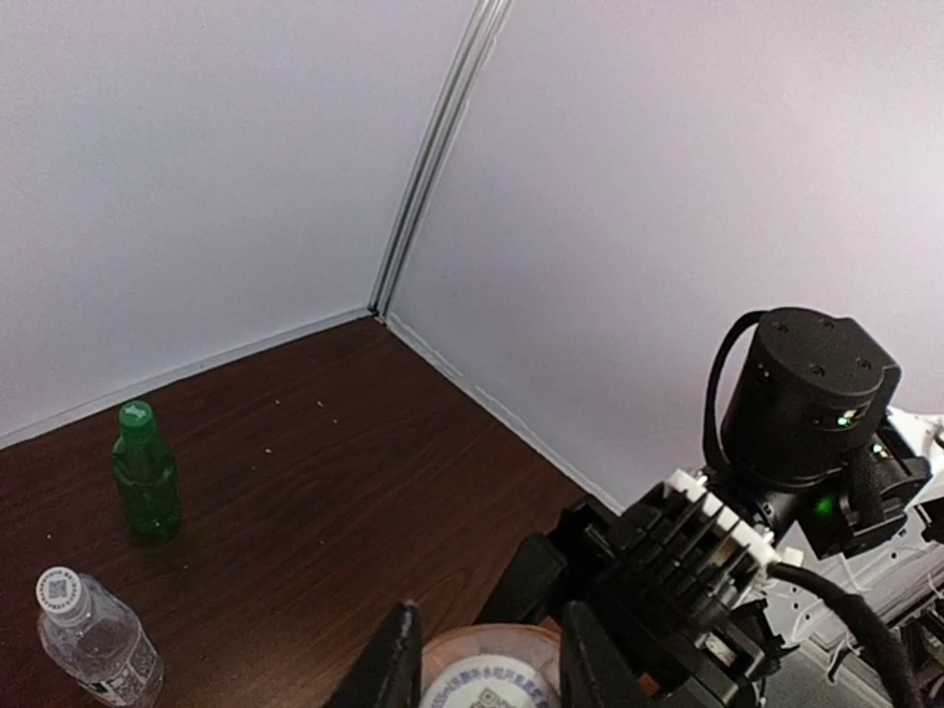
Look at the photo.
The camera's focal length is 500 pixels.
Input: Where would you grab the cap at pixel x=136, y=416, its right or left side, to pull it out toward the nearest side edge of the image? Answer in JSON.
Output: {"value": "left"}
Input: Moving sideways, through which edge could the small green bottle at pixel x=142, y=457 leave the frame only after the longer trip: left or right? Answer in JSON.
Output: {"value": "right"}
Input: Which side edge, left or right, could the small green bottle at pixel x=142, y=457 reach only after the longer sideways trip? Answer in JSON.
Output: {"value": "right"}
